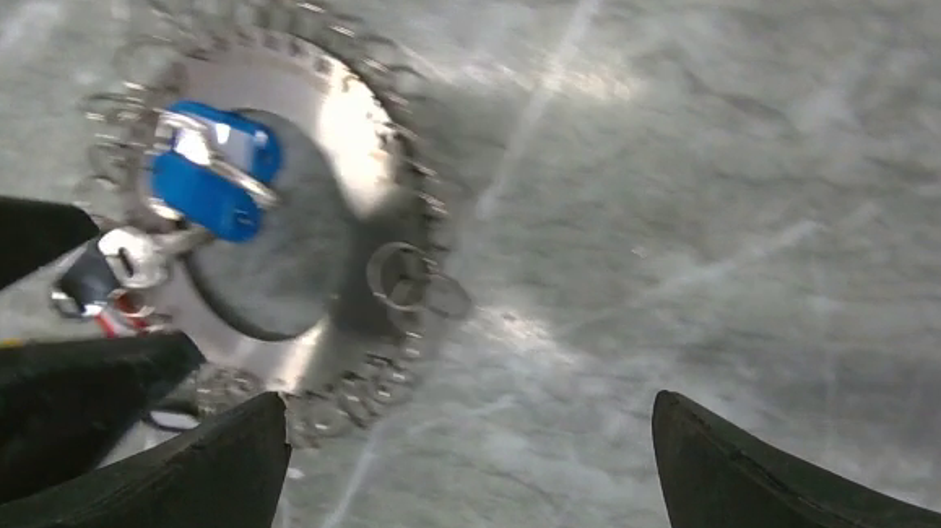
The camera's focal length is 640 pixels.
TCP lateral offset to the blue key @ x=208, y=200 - left 10 centimetres
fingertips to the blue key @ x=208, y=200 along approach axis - 11 centimetres
